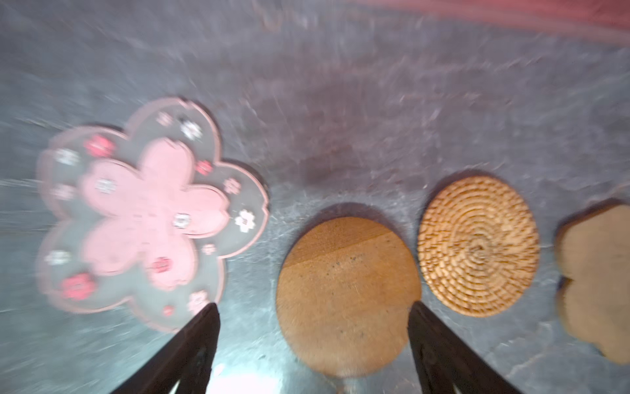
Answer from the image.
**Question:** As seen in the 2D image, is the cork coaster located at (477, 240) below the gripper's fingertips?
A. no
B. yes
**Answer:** A

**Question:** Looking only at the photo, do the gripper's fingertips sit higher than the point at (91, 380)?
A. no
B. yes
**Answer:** B

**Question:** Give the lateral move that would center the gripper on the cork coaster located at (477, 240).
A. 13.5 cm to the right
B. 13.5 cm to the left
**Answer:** A

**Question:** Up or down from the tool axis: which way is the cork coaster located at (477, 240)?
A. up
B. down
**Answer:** B

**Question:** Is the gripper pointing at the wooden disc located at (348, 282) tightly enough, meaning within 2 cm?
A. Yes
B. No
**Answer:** B

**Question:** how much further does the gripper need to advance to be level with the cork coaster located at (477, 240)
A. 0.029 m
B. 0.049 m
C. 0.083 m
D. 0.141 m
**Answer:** C

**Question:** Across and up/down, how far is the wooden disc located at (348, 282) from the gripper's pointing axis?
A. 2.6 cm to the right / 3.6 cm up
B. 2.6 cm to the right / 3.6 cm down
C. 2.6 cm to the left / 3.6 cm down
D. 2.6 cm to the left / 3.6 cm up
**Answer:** B

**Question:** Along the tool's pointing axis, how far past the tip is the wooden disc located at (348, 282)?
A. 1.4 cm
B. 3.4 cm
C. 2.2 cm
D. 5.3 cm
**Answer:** D

